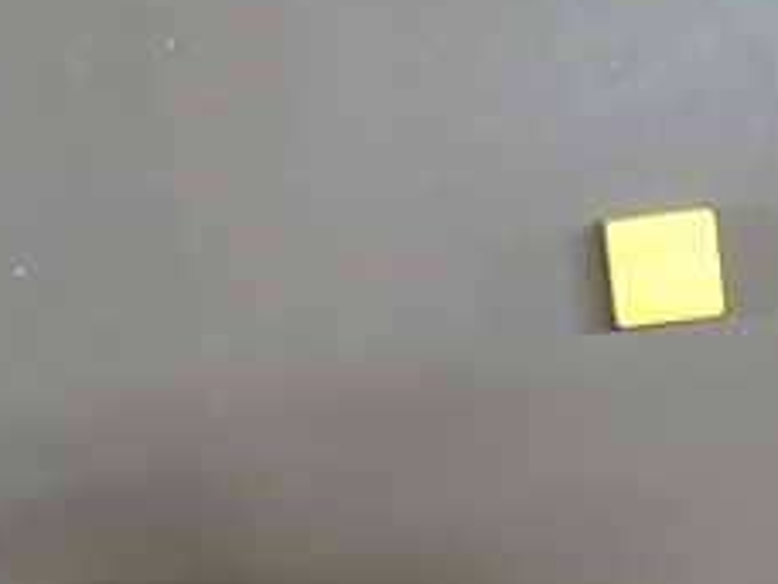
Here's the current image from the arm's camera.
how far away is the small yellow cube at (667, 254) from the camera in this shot Around 63.0 centimetres
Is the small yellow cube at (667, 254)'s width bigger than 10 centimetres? No
